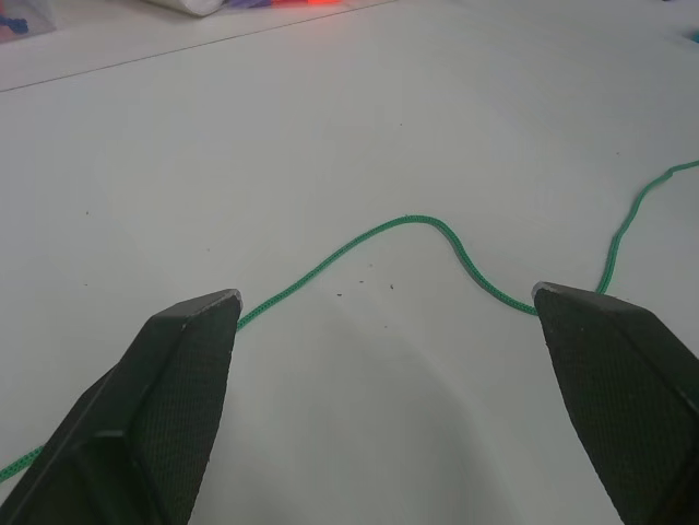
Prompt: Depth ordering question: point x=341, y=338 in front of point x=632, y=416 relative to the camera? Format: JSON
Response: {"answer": false}

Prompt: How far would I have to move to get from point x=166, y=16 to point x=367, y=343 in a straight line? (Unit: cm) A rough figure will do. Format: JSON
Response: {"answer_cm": 34}

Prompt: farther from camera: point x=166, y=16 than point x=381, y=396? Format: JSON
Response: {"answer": true}

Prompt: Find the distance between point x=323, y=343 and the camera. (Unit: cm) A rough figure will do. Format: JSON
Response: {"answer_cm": 15}

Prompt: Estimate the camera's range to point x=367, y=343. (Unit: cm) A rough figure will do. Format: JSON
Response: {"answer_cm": 16}

